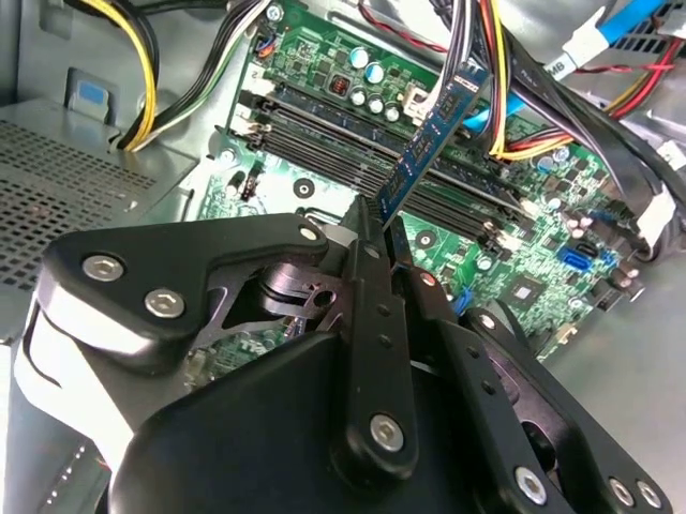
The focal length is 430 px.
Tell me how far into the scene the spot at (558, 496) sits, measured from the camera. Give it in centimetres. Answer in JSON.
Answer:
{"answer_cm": 7}
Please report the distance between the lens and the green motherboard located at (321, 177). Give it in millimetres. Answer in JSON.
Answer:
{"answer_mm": 228}
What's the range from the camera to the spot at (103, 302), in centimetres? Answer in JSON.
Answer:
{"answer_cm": 7}
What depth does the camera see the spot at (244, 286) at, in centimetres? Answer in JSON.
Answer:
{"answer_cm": 11}
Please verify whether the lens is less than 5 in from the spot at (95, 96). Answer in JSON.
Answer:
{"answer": false}
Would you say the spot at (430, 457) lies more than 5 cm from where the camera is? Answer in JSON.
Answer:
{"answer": true}
